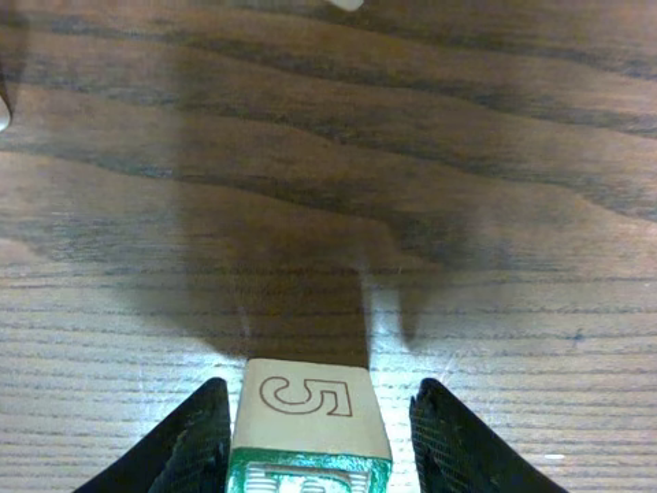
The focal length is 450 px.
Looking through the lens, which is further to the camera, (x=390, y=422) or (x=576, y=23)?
(x=390, y=422)

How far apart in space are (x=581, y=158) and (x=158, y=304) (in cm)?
10.0

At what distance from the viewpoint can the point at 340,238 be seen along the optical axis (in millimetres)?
100

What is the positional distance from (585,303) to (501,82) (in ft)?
0.183

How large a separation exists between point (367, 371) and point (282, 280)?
3.1 centimetres

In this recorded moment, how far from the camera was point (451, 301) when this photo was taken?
0.345 feet

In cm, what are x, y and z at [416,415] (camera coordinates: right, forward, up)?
(1.9, 9.5, -3.6)

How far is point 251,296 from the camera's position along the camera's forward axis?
102 millimetres

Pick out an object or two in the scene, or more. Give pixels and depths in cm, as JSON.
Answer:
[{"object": "small wooden cube", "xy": [314, 401], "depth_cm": 9.4}]

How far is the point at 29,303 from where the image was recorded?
10.0 cm

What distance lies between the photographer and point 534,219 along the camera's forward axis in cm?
10.0

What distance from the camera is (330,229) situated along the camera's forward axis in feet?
0.324

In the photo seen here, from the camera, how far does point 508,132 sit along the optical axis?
3.73 inches

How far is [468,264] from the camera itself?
10.3 cm

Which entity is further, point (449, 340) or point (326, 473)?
point (449, 340)

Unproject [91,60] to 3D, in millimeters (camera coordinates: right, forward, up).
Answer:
(-47, 86, 37)

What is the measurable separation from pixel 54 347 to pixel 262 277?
2.09 inches
